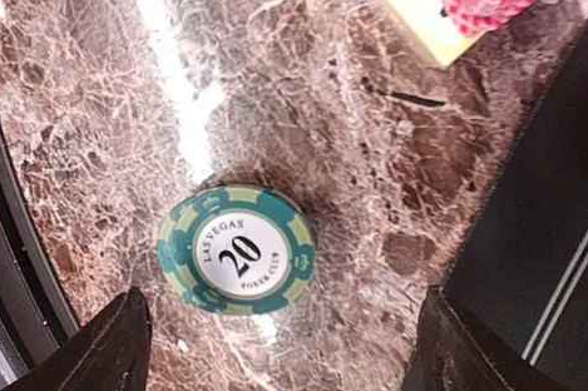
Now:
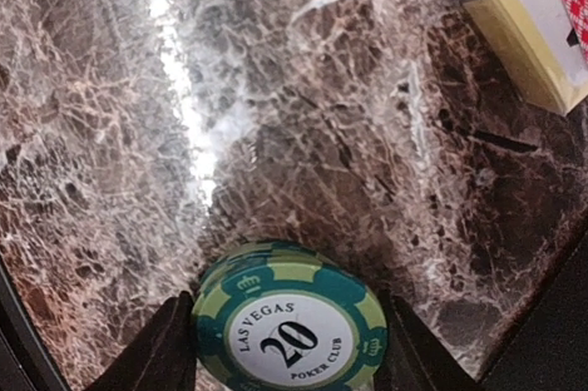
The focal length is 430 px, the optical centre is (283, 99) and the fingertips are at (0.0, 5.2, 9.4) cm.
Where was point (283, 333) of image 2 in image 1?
[235, 246]
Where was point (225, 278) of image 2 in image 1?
[195, 200]
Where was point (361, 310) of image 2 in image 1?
[292, 229]
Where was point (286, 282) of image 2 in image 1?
[237, 203]
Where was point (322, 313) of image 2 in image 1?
[264, 230]
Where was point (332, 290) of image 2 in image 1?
[270, 210]
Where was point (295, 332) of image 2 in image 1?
[244, 245]
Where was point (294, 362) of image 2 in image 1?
[243, 273]
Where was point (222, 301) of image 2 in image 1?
[192, 218]
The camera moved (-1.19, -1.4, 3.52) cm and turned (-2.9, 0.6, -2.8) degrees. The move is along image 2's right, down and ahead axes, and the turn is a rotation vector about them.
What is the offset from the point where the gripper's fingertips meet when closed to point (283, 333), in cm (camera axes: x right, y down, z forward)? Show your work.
Match in image 1: (235, 246)
Lens distortion: too large to triangulate
Estimated depth ≈ 7.8 cm
Right of the camera ≈ 0.0 cm
Down from the camera ≈ 4.7 cm
Offset = (right, down, depth) − fingertips = (0.0, 4.7, 7.8) − (0.0, 5.2, 9.4) = (0.0, -0.5, -1.6) cm
Is that point where the fingertips would close? maybe
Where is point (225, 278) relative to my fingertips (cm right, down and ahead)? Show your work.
Match in image 1: (195, 200)
Lens distortion: noticeable, but triangulation still works here
Corrected for the turn = (195, 200) rotated by (2.9, -0.6, 2.8) degrees = (187, 173)
Disparity in y = 173 − 278 = -105 px
Pixels from centre = 173 − 99 = 74 px
Depth = (focal length × move down − pixels from centre × move ahead) / disparity = (430 × (-1.4) − 74 × 3.52) / (-105) = (-602 − 260.48) / (-105) = -862.48 / (-105) = 8.2 cm
Right of the camera ≈ -1.2 cm
Down from the camera ≈ 3.7 cm
Offset = (right, down, depth) − fingertips = (-1.2, 3.7, 8.2) − (0.0, 5.2, 9.4) = (-1.2, -1.5, -1.2) cm
Is that point where the fingertips would close? no
